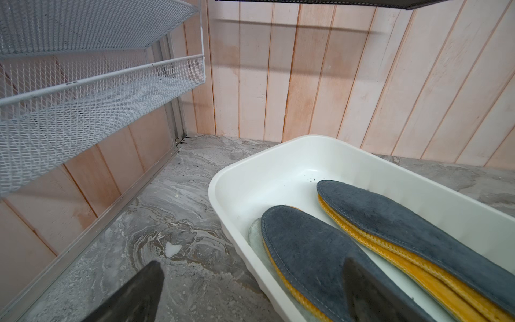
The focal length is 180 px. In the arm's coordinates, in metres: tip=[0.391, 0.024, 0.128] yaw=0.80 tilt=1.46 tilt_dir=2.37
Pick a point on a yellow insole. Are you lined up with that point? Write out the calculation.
Yellow insole: pixel (464, 302)
Going straight down, the gripper lands: below the image
Gap right in the image ≈ 0.196 m
Gap up in the image ≈ 0.020 m
Image right, in the arm's axes = (cos(yaw), sin(yaw)) = (cos(0.80), sin(0.80)) = (0.697, 0.717)
Image up, in the arm's axes = (-sin(yaw), cos(yaw)) = (-0.717, 0.697)
Move = gap right × image right + gap up × image up = 0.196 × (0.697, 0.717) + 0.020 × (-0.717, 0.697) = (0.122, 0.154) m
Target = tip + move = (0.391, 0.024) + (0.122, 0.154) = (0.513, 0.178) m
Length of the move = √(0.122² + 0.154²) = 0.196 m
Lined up (within 0.02 m)? 0.196 ≥ 0.02, so no
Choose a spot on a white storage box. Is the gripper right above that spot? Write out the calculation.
White storage box: pixel (274, 178)
Going straight down, the gripper lands: below the image
Gap right in the image ≈ 0.037 m
Gap up in the image ≈ 0.176 m
Image right, in the arm's axes = (cos(yaw), sin(yaw)) = (cos(0.80), sin(0.80)) = (0.697, 0.717)
Image up, in the arm's axes = (-sin(yaw), cos(yaw)) = (-0.717, 0.697)
Move = gap right × image right + gap up × image up = 0.037 × (0.697, 0.717) + 0.176 × (-0.717, 0.697) = (-0.100, 0.149) m
Target = tip + move = (0.391, 0.024) + (-0.100, 0.149) = (0.291, 0.173) m
Length of the move = √((-0.100)² + 0.149²) = 0.179 m
Lined up (within 0.02 m)? 0.179 ≥ 0.02, so no
